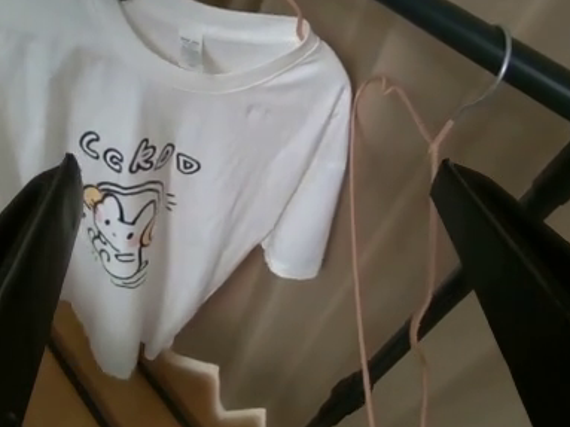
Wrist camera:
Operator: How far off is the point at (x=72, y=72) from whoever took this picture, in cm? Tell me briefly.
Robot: Estimated at 44.2 cm.
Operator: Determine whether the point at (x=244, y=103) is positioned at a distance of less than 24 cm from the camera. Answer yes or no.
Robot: no
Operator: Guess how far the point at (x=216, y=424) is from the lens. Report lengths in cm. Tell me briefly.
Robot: It's roughly 128.8 cm from the lens.
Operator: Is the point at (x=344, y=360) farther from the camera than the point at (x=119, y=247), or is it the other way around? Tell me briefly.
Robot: Farther: the point at (x=344, y=360)
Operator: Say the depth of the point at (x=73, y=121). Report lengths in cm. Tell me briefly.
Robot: Estimated at 47.9 cm.
